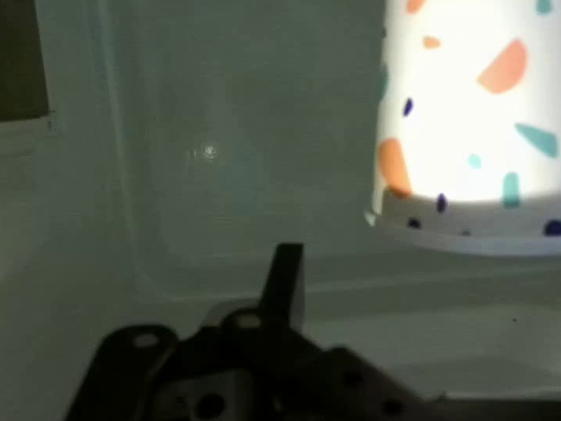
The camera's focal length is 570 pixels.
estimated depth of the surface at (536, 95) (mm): 121
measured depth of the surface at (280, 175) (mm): 335
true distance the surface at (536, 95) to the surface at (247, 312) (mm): 78
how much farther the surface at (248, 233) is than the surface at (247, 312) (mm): 223
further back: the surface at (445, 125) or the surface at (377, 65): surface at (377, 65)
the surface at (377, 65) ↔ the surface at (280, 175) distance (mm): 85
